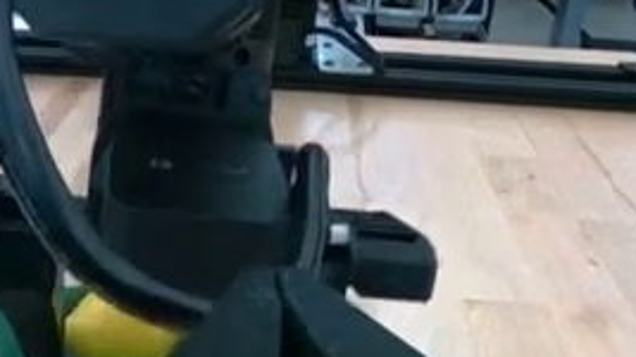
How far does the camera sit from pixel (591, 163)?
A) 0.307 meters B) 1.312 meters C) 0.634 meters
C)
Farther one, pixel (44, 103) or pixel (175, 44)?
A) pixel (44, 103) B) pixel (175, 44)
A)
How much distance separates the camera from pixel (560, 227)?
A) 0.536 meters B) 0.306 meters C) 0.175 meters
A)
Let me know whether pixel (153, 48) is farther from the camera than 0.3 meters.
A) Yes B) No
B)
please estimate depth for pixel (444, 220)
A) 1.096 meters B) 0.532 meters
B)
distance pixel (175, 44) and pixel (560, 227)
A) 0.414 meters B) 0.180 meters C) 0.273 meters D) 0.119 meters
A)
